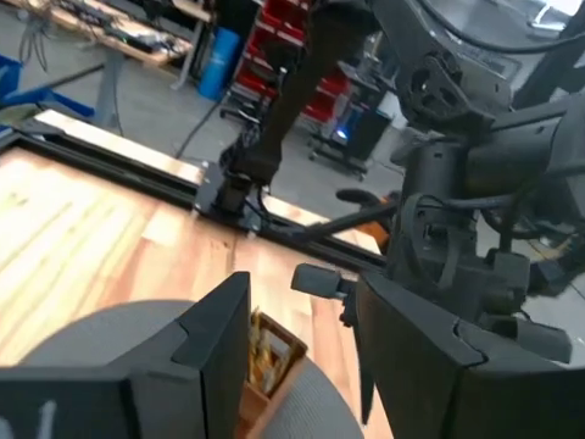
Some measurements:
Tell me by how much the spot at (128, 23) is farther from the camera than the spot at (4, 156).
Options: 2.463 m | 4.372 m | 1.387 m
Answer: 1.387 m
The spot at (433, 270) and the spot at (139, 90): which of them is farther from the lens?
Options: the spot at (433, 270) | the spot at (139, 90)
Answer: the spot at (139, 90)
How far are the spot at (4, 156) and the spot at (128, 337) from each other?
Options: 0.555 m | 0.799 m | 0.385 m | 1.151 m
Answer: 0.385 m
